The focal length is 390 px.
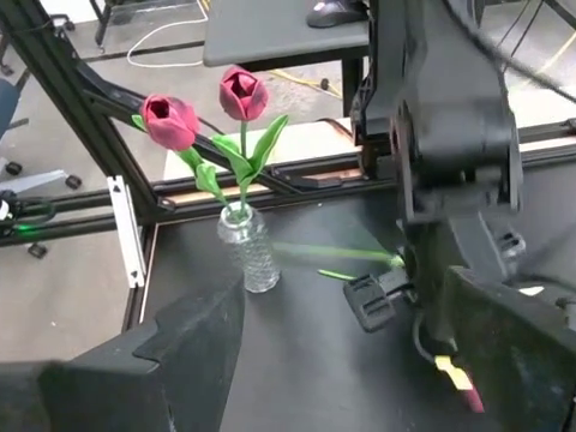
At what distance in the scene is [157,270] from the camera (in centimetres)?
56.2

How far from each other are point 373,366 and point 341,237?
185 mm

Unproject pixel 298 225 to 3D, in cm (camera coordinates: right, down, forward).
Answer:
(1.7, 1.3, 57.7)

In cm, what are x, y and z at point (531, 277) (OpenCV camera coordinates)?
(30.9, 7.9, 47.0)

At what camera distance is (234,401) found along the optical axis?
0.436 meters

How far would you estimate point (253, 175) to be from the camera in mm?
370

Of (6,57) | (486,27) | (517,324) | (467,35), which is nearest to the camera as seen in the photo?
(517,324)

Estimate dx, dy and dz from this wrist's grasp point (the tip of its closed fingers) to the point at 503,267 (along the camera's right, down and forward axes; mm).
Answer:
(109, 12, 113)

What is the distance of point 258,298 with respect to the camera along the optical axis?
0.512 meters

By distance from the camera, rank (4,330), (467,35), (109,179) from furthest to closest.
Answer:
(4,330)
(109,179)
(467,35)

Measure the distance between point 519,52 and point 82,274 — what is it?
259.1 cm

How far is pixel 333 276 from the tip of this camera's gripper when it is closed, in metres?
0.414

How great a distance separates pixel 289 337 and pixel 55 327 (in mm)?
1330

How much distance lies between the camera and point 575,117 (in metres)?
0.618

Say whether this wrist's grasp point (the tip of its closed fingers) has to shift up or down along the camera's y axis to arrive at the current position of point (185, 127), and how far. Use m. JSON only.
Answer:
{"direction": "up", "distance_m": 0.073}

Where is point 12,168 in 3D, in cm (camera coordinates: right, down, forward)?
(-135.5, -23.4, 201.3)

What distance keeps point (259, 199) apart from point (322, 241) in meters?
0.120

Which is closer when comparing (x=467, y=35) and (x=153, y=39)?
(x=467, y=35)

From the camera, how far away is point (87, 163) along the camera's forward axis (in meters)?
2.028

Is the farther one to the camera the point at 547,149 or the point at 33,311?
the point at 33,311

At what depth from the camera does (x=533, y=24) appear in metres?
2.390

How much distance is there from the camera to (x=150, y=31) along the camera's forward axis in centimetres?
292.1

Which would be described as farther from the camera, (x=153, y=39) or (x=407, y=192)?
(x=153, y=39)

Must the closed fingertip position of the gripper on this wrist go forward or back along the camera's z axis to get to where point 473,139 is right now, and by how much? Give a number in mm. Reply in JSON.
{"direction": "forward", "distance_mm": 126}

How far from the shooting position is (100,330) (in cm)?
143.0

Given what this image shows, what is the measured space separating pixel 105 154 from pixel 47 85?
0.100 meters

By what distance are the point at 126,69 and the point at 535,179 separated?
265.4 cm
